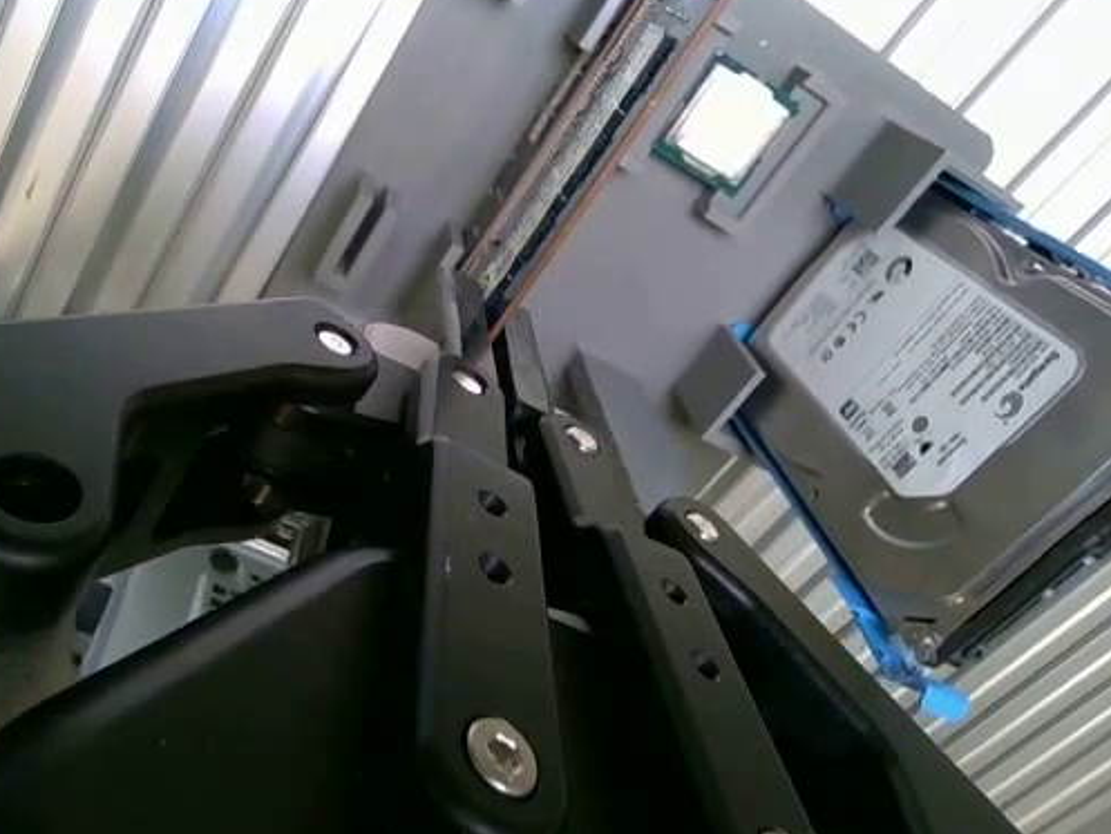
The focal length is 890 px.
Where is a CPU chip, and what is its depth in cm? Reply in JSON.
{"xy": [734, 128], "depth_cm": 29.7}
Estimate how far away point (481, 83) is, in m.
0.296
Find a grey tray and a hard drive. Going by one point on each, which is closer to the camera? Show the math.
Grey tray: pixel (439, 90), depth ≈ 29.7 cm
Hard drive: pixel (926, 383), depth ≈ 26.0 cm
Compare the depths: 26.0 < 29.7
Closer to the camera: hard drive
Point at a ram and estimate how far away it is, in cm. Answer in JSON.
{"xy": [591, 137], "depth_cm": 14.4}
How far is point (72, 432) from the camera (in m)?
0.072
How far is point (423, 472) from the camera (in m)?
0.094
